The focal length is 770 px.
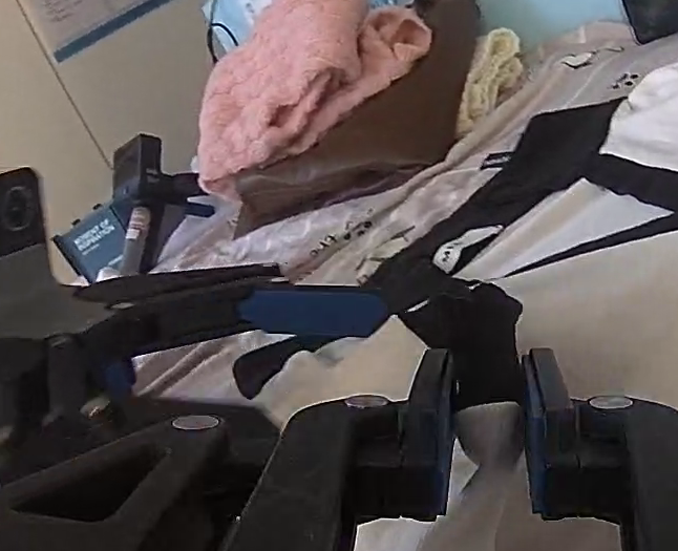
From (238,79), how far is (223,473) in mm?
631

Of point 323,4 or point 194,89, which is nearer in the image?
point 323,4

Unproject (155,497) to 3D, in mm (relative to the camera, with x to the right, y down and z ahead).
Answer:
(-19, 22, 74)

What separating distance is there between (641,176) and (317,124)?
359 mm

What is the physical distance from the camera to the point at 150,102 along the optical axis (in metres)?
2.501

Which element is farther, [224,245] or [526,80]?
[224,245]

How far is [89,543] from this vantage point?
0.064 m

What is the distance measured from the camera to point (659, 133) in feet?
1.066

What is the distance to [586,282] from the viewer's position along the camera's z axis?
244 mm

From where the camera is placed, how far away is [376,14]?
654mm

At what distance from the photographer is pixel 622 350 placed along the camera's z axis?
199 millimetres

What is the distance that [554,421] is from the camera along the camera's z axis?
0.333ft

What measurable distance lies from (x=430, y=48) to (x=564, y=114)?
0.208 metres

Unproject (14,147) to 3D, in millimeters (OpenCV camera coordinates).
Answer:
(-1047, -373, 2325)

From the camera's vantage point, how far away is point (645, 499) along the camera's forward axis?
0.241ft

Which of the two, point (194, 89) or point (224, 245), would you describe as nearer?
point (224, 245)

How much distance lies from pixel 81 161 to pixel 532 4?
6.717 ft
